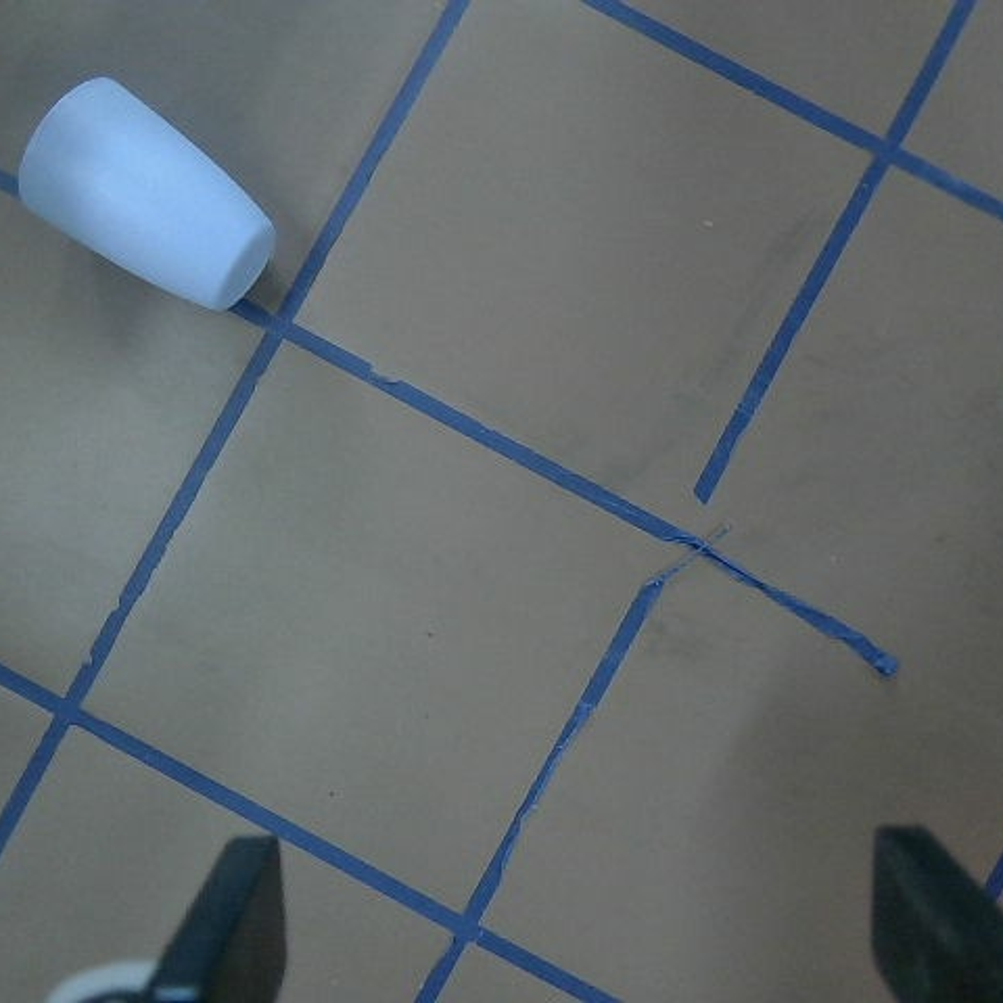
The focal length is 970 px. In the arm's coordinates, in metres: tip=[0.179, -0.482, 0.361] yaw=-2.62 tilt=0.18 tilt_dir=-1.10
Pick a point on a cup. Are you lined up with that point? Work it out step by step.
Cup: pixel (111, 172)
Spot straight below the gripper: (524, 664)
Error right in the image ≈ -0.191 m
Error up in the image ≈ 0.244 m
Image right, in the arm's axes = (cos(yaw), sin(yaw)) = (cos(-2.62), sin(-2.62)) = (-0.867, -0.498)
Image up, in the arm's axes = (-sin(yaw), cos(yaw)) = (0.498, -0.867)
Move = error right · image right + error up · image up = -0.191 · (-0.867, -0.498) + 0.244 · (0.498, -0.867) = (0.287, -0.116) m
New position = tip + move = (0.179, -0.482) + (0.287, -0.116) = (0.466, -0.598) m
Distance to move = √(0.287² + (-0.116)²) = 0.310 m
Lined up (within 0.02 m)? 0.310 ≥ 0.02, so no
